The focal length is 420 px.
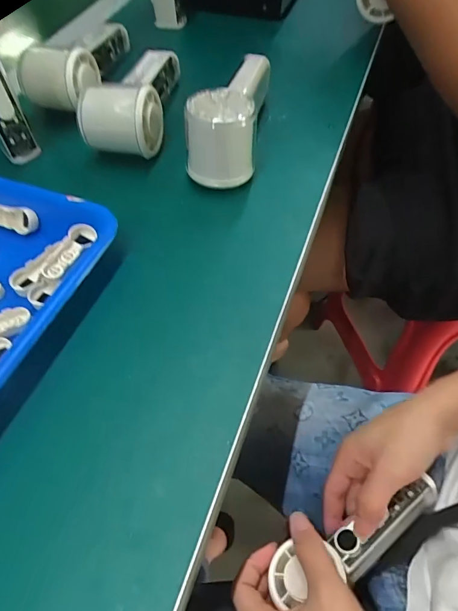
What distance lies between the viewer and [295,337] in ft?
3.527

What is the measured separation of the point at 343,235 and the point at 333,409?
22.1 cm

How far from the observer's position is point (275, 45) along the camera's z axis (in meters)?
0.500

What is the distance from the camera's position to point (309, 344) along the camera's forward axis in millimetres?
1077

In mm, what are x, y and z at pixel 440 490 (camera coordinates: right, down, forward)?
(179, 156, 351)

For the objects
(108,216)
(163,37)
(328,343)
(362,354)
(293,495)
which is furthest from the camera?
(328,343)

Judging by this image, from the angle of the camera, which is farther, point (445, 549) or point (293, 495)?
point (293, 495)

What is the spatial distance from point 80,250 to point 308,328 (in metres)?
0.848

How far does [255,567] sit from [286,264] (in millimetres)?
241

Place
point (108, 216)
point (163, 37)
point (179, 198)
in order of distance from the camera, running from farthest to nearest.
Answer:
point (163, 37) → point (179, 198) → point (108, 216)

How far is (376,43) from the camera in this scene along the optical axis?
47.5 cm

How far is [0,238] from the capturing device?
1.071ft

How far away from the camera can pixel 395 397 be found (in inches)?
17.36

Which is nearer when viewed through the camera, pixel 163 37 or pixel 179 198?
pixel 179 198

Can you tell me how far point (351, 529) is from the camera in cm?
32.6

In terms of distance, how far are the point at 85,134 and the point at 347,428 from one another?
366 millimetres

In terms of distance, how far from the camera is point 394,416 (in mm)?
328

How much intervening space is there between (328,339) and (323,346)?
0.022 metres

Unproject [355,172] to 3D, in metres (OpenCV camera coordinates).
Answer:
(0.185, -0.194, 0.607)

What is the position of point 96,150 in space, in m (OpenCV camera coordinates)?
(-0.115, -0.135, 0.361)

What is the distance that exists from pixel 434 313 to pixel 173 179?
0.412 metres

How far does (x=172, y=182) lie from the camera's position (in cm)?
35.7

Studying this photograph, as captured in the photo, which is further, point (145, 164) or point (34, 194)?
point (145, 164)
